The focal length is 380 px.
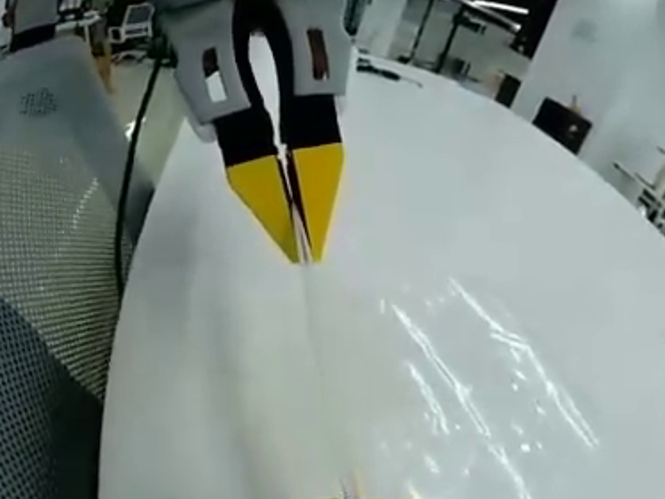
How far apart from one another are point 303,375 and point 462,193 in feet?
1.15

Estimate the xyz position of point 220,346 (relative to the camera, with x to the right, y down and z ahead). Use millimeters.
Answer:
(-63, 52, 199)

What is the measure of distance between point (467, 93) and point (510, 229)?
47.52 inches

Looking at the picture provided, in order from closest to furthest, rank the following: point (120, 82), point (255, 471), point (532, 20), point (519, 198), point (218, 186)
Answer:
1. point (255, 471)
2. point (218, 186)
3. point (519, 198)
4. point (532, 20)
5. point (120, 82)

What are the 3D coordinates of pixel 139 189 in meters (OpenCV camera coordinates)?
(-0.167, -0.058, 0.299)

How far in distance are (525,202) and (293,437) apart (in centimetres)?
49.2

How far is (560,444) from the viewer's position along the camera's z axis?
0.619 ft

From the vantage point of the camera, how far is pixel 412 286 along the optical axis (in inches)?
11.01

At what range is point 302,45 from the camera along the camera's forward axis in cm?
14.8

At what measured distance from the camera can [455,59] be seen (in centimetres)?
531.8

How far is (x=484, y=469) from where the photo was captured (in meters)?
0.17

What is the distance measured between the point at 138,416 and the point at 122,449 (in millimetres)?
20

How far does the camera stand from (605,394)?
235 millimetres

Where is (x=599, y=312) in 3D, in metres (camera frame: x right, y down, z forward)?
(0.289, 0.056, 0.332)

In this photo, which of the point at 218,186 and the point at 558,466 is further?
the point at 218,186

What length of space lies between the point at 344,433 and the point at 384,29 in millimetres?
6384

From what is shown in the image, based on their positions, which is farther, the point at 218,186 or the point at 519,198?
the point at 519,198

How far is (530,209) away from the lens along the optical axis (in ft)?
1.64

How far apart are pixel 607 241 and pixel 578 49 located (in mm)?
2600

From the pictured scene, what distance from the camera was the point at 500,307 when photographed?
28.7 cm

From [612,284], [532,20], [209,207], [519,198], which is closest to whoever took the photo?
[209,207]

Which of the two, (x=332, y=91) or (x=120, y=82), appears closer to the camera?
(x=332, y=91)

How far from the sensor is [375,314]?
24.6cm
